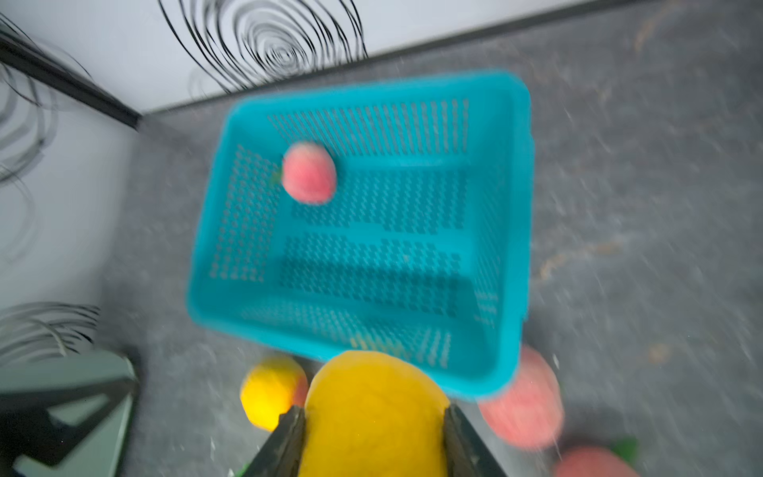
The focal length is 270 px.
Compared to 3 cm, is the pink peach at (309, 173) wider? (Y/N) Y
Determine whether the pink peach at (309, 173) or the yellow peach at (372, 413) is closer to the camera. the yellow peach
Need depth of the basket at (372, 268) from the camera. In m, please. 0.354 m
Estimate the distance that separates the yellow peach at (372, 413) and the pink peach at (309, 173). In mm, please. 298 mm
